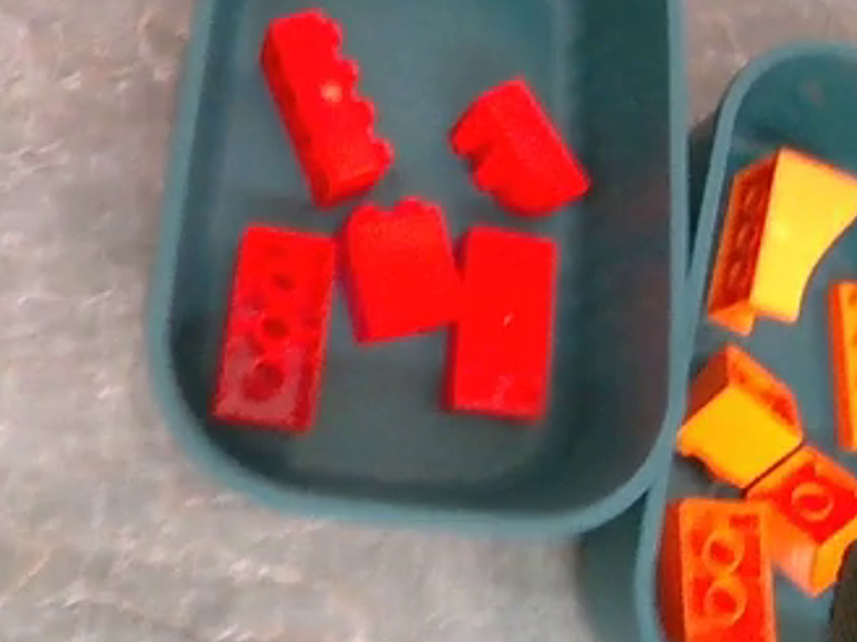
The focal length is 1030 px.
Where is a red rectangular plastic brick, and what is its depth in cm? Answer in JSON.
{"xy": [288, 270], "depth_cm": 34.5}
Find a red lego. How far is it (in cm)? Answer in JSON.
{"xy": [312, 74], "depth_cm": 35.6}
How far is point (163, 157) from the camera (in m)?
0.37
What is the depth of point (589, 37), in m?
0.40
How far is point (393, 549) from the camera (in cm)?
35.0
